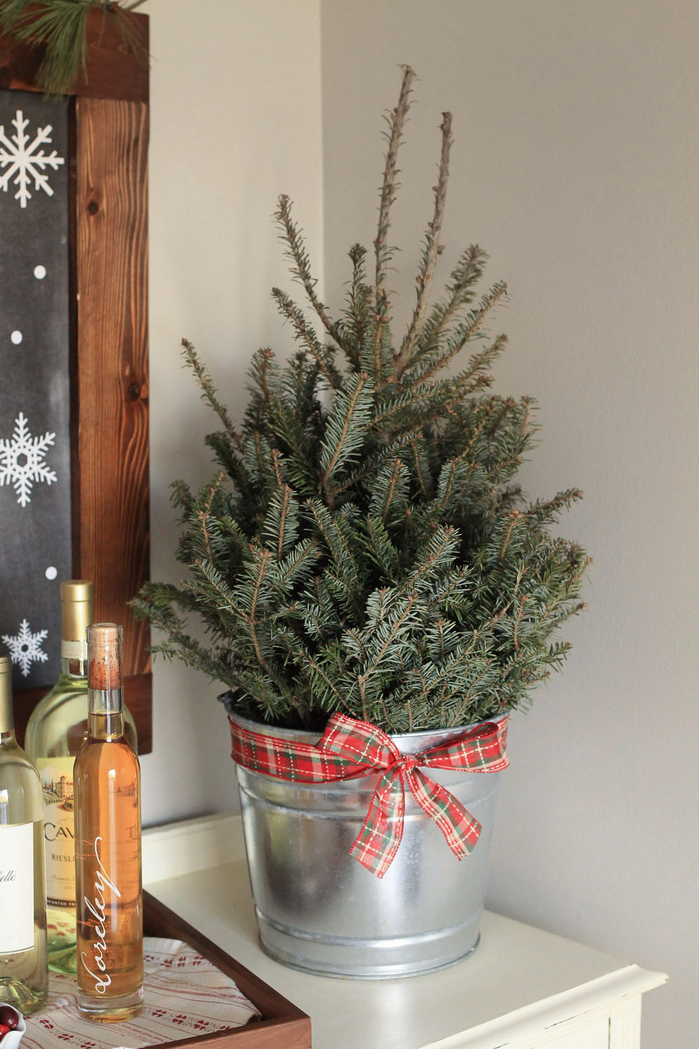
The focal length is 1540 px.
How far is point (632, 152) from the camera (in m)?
1.28
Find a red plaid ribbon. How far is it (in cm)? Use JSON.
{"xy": [394, 768], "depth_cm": 117.8}
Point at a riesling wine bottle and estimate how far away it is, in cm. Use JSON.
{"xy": [56, 768], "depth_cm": 124.1}
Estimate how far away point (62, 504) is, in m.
1.40
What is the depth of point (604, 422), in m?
1.31
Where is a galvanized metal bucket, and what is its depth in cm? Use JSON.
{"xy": [342, 889], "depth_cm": 121.3}
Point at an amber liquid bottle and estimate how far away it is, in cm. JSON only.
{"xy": [108, 843], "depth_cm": 113.3}
